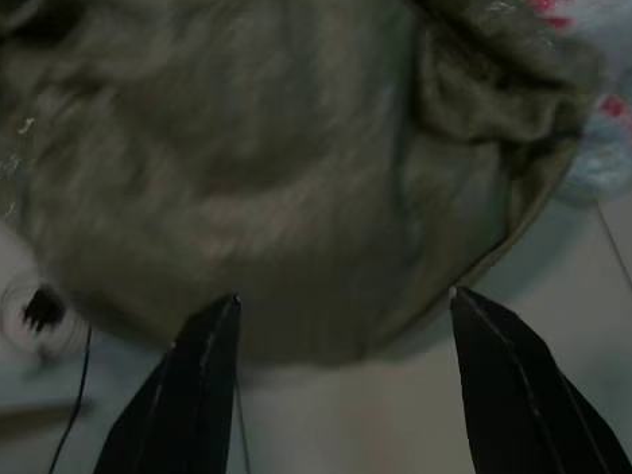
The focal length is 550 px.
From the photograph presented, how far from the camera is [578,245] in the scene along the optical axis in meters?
0.807

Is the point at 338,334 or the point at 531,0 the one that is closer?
the point at 338,334

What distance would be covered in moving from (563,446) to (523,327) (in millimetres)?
26

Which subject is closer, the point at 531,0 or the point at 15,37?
the point at 15,37

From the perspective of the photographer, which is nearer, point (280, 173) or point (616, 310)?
point (280, 173)

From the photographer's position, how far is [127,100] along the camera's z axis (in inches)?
17.35

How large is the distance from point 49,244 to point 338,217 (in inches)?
10.35

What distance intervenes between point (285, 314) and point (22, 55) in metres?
0.327

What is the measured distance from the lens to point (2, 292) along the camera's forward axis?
0.873m

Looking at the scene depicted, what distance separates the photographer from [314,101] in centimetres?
41.6

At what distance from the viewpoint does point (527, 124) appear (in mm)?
465

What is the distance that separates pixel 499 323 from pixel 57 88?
1.543 feet

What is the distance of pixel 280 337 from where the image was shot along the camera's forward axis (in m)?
0.522

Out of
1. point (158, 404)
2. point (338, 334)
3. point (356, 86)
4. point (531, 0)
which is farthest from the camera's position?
point (531, 0)

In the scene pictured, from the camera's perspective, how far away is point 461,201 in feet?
1.552

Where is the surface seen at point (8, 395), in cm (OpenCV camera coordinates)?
(-46.3, 23.9, 81.7)

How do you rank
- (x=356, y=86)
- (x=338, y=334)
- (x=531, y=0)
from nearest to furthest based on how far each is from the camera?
(x=356, y=86)
(x=338, y=334)
(x=531, y=0)

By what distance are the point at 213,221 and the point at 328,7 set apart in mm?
187

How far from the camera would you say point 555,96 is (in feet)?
1.550

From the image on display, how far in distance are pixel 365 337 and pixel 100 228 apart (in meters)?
0.264

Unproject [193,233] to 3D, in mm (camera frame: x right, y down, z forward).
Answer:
(-101, -3, 457)

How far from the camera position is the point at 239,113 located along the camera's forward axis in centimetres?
41.2

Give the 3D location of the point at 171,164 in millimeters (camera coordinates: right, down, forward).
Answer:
(-118, -59, 452)
